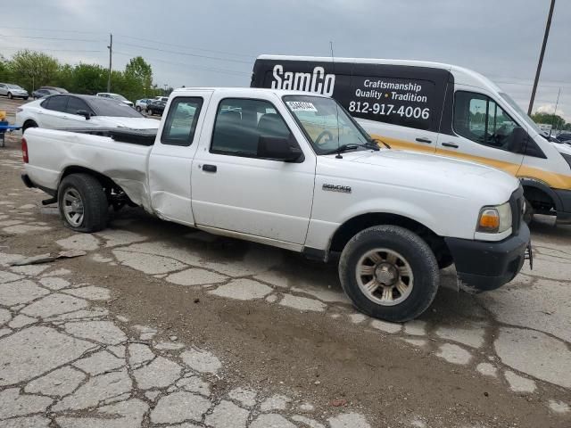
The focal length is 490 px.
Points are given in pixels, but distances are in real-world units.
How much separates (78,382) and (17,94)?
4996cm

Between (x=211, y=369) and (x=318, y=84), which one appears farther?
(x=318, y=84)

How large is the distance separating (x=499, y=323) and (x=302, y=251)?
174 cm

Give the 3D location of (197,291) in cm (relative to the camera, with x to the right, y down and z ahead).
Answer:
(-77, 67, 425)

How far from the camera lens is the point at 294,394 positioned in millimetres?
2840

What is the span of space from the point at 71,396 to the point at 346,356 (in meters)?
1.71

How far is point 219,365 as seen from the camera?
3.11 metres

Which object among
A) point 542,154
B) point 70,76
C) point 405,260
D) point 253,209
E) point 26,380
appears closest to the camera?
point 26,380

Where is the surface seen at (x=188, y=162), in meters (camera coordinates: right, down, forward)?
(-0.93, -0.49, 4.68)

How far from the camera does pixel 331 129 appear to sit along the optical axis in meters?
4.56

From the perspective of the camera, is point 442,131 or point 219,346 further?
point 442,131

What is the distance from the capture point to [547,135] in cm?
759

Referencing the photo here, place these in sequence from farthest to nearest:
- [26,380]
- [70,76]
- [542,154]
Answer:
[70,76], [542,154], [26,380]

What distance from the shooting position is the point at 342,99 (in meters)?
7.91

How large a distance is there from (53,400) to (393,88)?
20.9 ft

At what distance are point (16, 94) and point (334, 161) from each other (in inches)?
1952

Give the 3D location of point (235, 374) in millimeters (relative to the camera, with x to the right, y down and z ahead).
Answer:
(-312, 998, 3016)

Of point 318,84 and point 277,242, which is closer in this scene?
point 277,242

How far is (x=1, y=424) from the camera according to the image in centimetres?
246

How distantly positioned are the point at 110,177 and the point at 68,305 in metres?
1.99

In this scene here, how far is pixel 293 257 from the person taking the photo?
209 inches

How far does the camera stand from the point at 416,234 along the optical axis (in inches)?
149

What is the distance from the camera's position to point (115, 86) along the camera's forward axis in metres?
72.0
